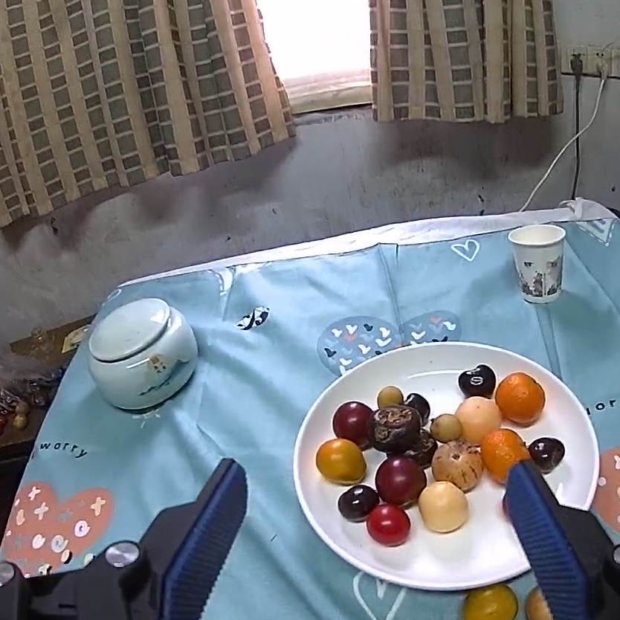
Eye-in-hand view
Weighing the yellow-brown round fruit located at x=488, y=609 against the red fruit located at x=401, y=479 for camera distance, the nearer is the yellow-brown round fruit.
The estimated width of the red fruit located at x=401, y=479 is 38 mm.
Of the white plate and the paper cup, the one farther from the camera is the paper cup.
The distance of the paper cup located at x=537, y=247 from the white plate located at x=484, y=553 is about 346 mm.
